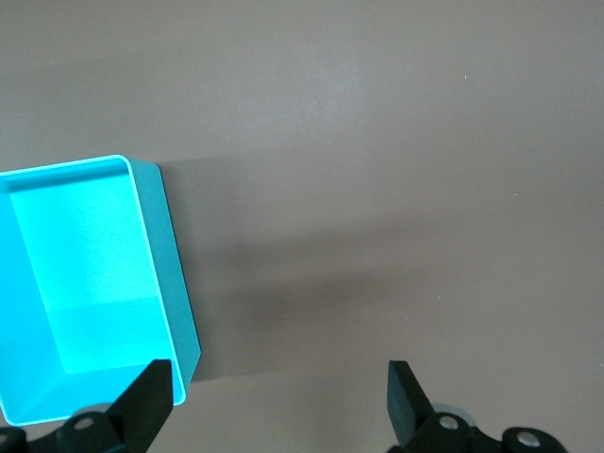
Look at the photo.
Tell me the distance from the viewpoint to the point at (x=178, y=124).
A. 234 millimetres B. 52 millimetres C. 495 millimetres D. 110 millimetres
C
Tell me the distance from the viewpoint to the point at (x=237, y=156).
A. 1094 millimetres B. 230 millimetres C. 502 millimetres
C
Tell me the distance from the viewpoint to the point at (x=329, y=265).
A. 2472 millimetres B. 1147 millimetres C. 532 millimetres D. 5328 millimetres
C
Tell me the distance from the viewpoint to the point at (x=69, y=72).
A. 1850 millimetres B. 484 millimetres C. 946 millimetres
B
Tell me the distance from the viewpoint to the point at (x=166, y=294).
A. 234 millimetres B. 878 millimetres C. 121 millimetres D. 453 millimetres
D
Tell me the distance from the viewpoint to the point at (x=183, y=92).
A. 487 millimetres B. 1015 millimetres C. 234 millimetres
A
